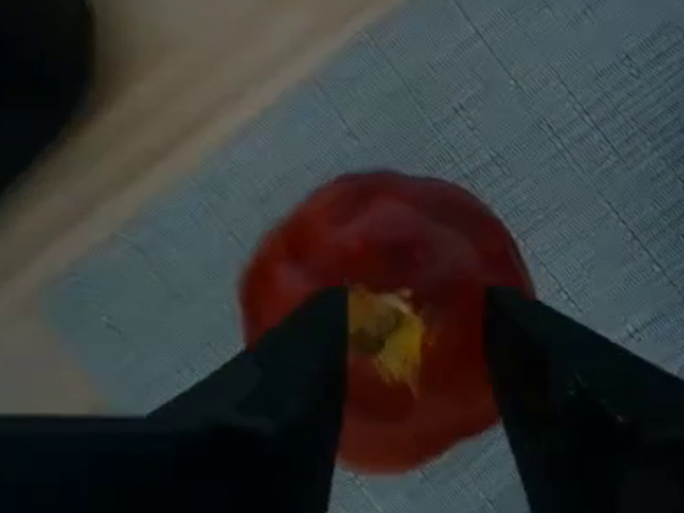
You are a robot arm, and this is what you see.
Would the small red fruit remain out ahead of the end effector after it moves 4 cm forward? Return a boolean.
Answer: false
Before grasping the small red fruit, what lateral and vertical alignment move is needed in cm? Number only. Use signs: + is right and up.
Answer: [-0.7, +0.9]
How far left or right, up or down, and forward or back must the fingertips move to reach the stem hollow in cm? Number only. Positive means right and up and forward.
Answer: [-0.6, -0.8, +0.4]
